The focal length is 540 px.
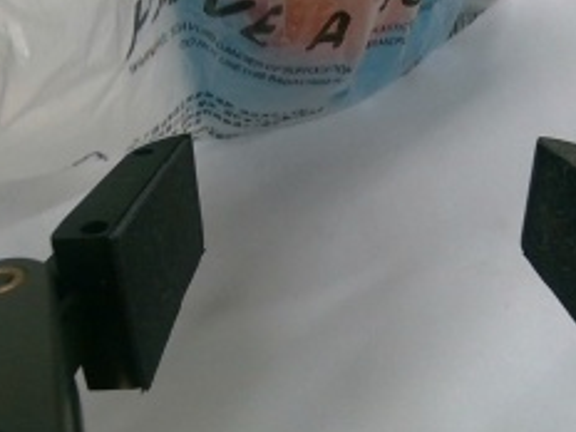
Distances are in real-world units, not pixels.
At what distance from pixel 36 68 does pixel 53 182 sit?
9.7cm

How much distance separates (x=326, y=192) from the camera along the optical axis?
0.20 meters

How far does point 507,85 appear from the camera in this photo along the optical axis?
22.6 centimetres

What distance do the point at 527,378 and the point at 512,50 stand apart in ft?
0.51

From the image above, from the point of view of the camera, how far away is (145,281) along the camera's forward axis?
8.5 cm

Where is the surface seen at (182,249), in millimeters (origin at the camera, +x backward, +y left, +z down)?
(-103, 19, 6)

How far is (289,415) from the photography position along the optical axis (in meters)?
0.15

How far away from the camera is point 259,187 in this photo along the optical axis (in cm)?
19.6

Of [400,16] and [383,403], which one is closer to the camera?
[383,403]

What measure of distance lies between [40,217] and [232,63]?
3.45 inches

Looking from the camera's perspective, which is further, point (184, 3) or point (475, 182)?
point (475, 182)

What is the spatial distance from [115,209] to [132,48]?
0.06 meters

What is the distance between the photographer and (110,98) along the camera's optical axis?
0.13 meters

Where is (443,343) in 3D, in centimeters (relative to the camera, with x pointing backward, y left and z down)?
(-16.2, -4.7, 3.9)

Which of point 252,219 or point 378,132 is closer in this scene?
point 252,219

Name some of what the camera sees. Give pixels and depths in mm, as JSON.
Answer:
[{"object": "bag", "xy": [175, 11], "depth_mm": 140}]

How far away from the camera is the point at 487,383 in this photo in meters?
0.15

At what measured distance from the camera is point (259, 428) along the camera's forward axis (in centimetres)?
15.0
